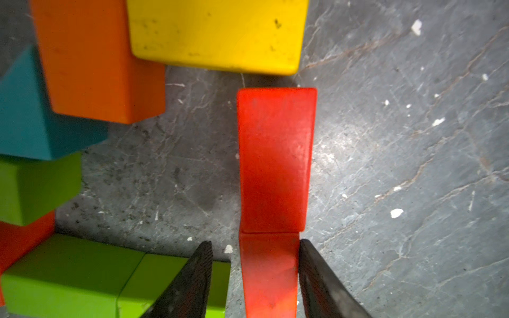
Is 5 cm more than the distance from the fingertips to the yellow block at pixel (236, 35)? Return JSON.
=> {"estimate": false}
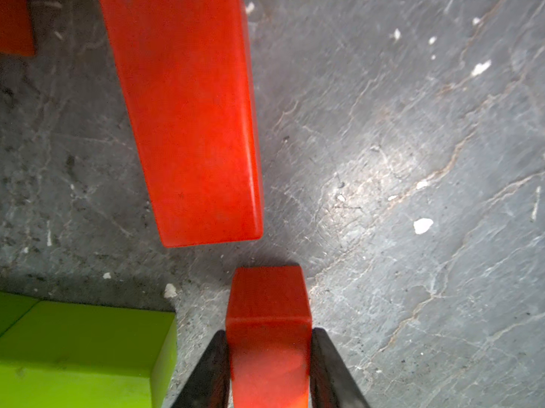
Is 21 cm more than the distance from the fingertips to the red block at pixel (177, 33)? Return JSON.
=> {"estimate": true}
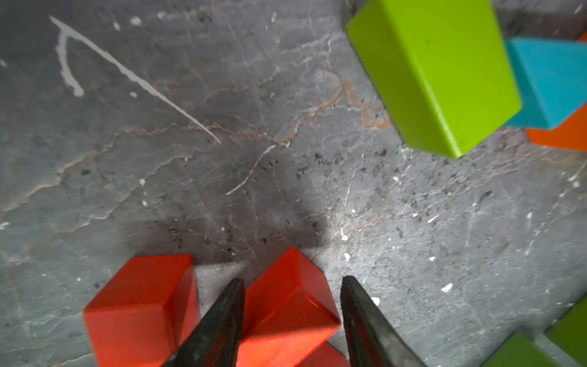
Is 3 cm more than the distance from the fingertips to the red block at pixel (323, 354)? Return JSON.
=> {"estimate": false}
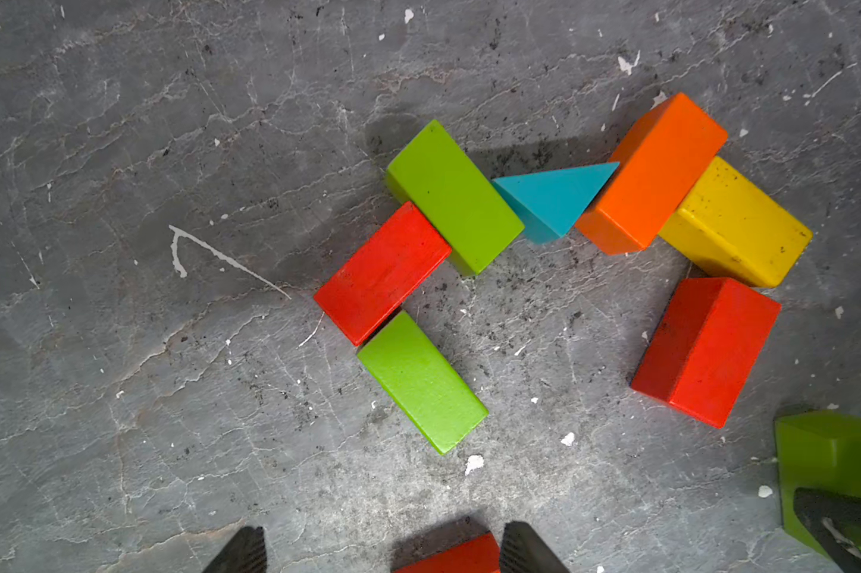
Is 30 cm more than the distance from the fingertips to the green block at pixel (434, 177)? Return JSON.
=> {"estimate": true}
